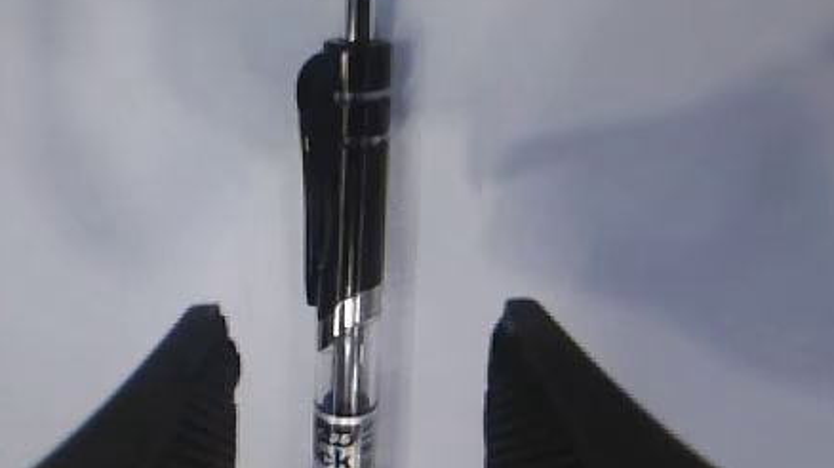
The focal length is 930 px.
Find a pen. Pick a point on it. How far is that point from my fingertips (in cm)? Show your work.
Where the fingertips would meet: pixel (354, 328), depth ~ 12.1 cm
Pen: pixel (345, 78), depth ~ 15.1 cm
Forward = object depth - fingertip depth = 15.1 - 12.1 = 3.0 cm
Right of the fingertips ~ -0.2 cm
Down from the fingertips ~ -3.4 cm
Straight-line distance = sqrt(forward**2 + right**2 + down**2) = sqrt(3.0**2 + (-0.2)**2 + (-3.4)**2) = 4.5 cm
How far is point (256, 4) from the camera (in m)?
0.162
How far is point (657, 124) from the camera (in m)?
0.152
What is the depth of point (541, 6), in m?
0.152
